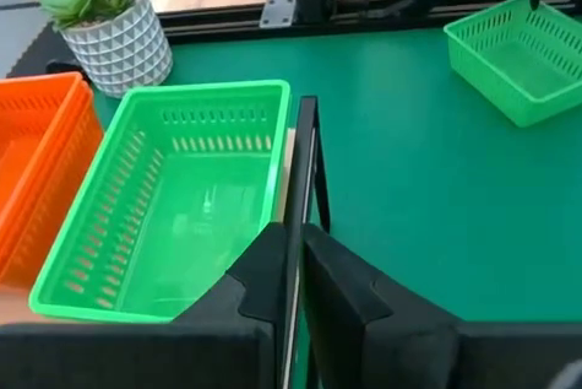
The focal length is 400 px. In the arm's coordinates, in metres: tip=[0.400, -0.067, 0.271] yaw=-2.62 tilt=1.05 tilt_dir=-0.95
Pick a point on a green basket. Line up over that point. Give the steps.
Green basket: at (170, 201)
Going straight down, the gripper lands: below the image
Offset right in the image ≈ -0.093 m
Offset up in the image ≈ 0.115 m
Image right, in the arm's axes = (cos(yaw), sin(yaw)) = (cos(-2.62), sin(-2.62)) = (-0.867, -0.498)
Image up, in the arm's axes = (-sin(yaw), cos(yaw)) = (0.498, -0.867)
Move = offset right × image right + offset up × image up = -0.093 × (-0.867, -0.498) + 0.115 × (0.498, -0.867) = (0.138, -0.053) m
Goal = tip + move = (0.400, -0.067) + (0.138, -0.053) = (0.538, -0.120) m
Distance to move = √(0.138² + (-0.053)²) = 0.148 m
Lined up to begin with (within 0.02 m)? 0.148 ≥ 0.02, so no
